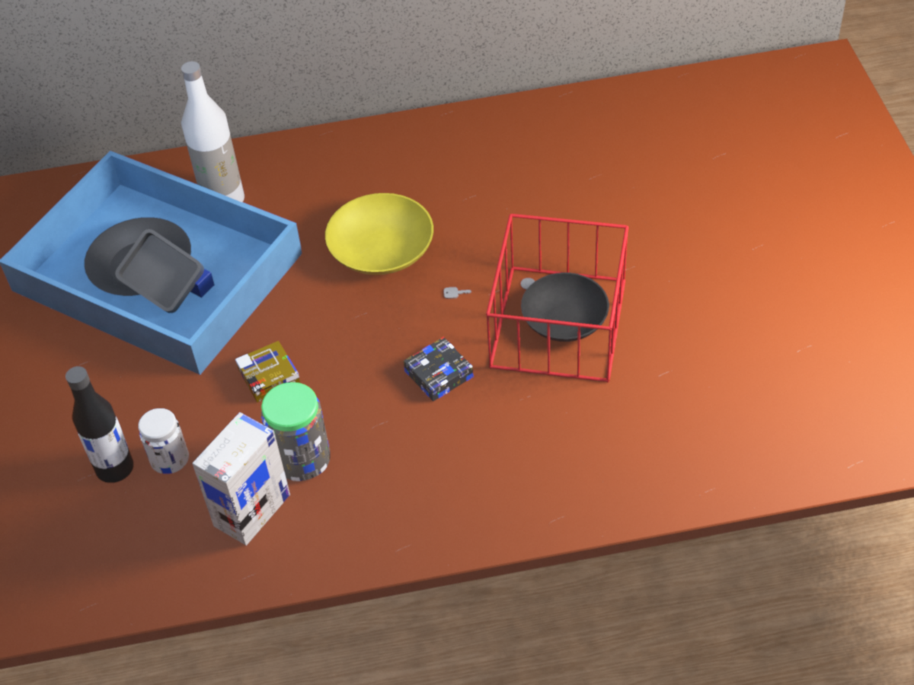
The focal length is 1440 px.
Q: the depth at the bottle at (98,429)? (in meters)
A: 2.10
Q: If I drew a straight line from the bottle at (98,429) to the box at (266,370), how long would it be? (in meters)
A: 0.30
Q: The spot at pixel (809,218) is how far from the camera? (in meters)
A: 2.48
Q: Depth check: which is nearer the camera, the bowl at (565,305) or the spot at pixel (250,481)?
A: spot at pixel (250,481)
Q: How far away does the box at (266,370) sit from the point where this was shot? (in meters)
A: 2.29
Q: Pick the farther one: the spot at pixel (257,71) or the jar at (163,441).
A: spot at pixel (257,71)
Q: Could you work out the distance between the spot at pixel (257,71) and the jar at (163,441)? (in meters)
A: 0.83
Q: Camera-to-spot at pixel (147,165) range? (in meters)
A: 2.54
